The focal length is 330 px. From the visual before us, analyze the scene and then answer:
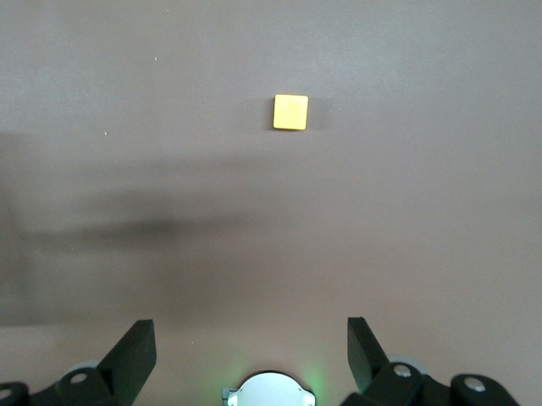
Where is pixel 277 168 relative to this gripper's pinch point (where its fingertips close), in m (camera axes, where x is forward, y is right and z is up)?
(0.412, 0.018, 0.122)

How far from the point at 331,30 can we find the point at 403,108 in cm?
17.2

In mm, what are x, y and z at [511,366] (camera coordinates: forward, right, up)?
(681, 500, -341)

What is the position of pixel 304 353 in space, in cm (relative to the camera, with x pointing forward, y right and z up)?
(68.5, 6.6, -31.4)

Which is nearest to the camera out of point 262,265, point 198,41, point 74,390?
point 74,390

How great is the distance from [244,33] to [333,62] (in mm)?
149

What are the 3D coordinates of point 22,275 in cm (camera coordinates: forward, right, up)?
(64.7, -50.0, -14.2)

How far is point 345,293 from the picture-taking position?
642 mm

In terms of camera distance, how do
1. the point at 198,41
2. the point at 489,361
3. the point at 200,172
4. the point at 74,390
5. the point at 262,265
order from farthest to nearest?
the point at 489,361
the point at 262,265
the point at 200,172
the point at 198,41
the point at 74,390

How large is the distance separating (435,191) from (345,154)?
0.177 m

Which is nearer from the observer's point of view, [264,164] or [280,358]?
[264,164]

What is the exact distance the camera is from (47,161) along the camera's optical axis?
58.1 centimetres

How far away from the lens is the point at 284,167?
57.6cm

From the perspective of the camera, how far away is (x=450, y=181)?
0.575m

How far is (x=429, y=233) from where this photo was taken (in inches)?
23.73

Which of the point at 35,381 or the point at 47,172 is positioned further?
the point at 35,381

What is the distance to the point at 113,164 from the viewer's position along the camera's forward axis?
0.580 metres

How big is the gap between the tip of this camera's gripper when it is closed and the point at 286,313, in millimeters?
521

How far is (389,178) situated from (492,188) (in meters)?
0.184

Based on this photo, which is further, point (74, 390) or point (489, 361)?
point (489, 361)

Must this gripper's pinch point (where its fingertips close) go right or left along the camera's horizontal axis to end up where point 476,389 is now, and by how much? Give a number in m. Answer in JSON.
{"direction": "right", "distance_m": 0.069}

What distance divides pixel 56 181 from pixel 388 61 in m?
0.613

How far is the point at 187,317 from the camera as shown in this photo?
0.667 m

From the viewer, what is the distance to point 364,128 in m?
0.554

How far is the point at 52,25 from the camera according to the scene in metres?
0.519

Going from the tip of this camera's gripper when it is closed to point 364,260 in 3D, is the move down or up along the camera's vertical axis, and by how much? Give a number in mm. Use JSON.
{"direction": "down", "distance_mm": 46}
